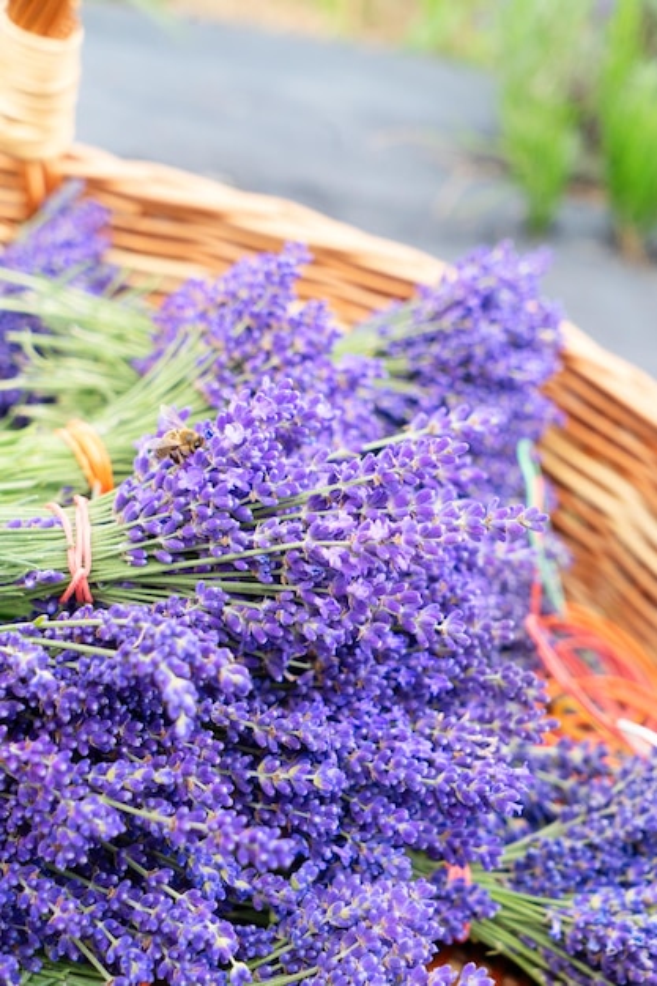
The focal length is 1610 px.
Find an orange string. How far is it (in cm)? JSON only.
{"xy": [76, 550], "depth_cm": 55.8}
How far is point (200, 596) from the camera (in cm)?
54.4
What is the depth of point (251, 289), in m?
0.67
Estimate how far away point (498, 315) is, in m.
0.72
